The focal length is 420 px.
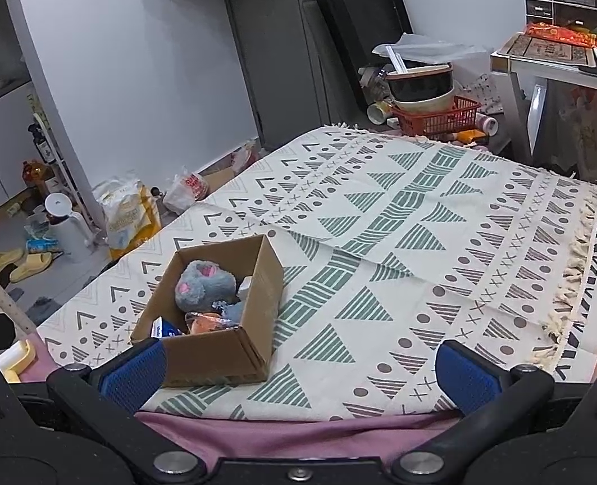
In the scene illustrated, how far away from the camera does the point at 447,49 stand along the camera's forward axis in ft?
3.107

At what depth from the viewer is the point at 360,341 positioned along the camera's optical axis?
51.5 cm

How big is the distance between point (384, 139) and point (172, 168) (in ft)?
3.702

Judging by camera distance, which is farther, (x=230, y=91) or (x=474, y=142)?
(x=230, y=91)

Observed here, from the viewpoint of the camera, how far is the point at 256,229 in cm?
76.4

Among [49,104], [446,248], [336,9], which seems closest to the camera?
[446,248]

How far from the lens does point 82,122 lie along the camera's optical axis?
1.414 metres

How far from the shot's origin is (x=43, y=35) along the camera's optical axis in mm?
1177

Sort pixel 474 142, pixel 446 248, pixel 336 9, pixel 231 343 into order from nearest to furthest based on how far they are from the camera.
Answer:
pixel 231 343 < pixel 446 248 < pixel 474 142 < pixel 336 9

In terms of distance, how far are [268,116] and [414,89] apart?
121.6cm

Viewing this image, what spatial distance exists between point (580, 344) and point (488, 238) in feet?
0.801

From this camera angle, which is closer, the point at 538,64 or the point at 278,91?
the point at 538,64

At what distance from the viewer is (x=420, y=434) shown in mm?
399

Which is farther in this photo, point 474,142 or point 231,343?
point 474,142

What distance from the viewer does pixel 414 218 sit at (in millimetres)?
684

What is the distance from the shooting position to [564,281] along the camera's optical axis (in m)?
0.506

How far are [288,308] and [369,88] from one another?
2.453 feet

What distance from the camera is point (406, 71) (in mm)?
879

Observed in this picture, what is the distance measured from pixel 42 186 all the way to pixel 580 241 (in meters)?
2.296

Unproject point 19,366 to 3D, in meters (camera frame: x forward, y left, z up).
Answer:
(0.583, 0.479, -0.214)

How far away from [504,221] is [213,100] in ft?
5.036

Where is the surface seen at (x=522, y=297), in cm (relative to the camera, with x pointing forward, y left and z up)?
(50.7, -30.3, -7.5)

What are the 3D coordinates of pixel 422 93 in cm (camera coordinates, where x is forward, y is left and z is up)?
(87.2, -27.8, 33.5)
